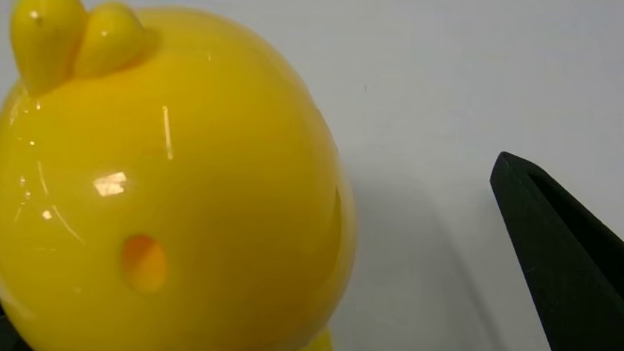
Input: From where this photo was taken, how far away is pixel 399,121?
Output: 21.2 cm
Input: For pixel 463,236 and pixel 441,59, whose distance to the camera is larger?
Output: pixel 441,59
Input: From where this photo was taken, how far away is pixel 585,31?
Output: 24.3 cm
Input: camera to pixel 134,349 distance pls
Output: 5.2 cm
